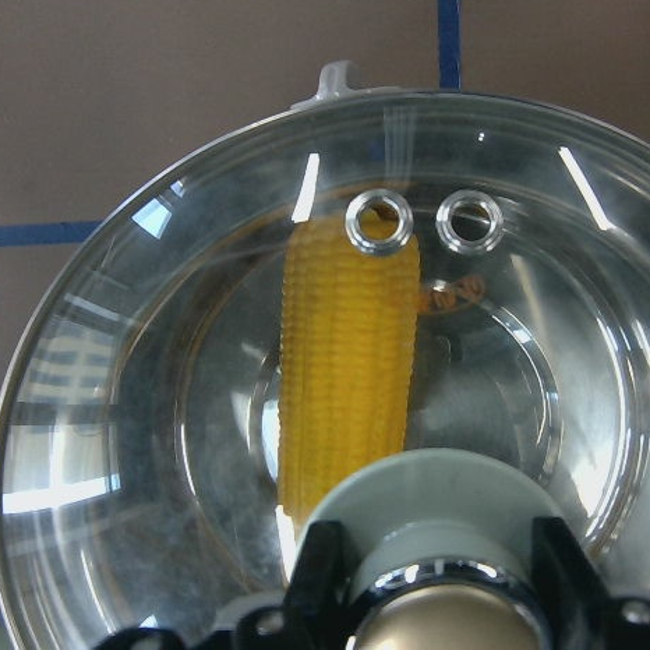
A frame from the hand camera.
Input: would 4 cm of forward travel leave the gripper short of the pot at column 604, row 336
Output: yep
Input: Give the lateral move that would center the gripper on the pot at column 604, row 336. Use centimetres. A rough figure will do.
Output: 7 cm right
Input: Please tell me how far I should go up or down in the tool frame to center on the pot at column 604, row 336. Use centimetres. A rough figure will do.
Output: 4 cm up
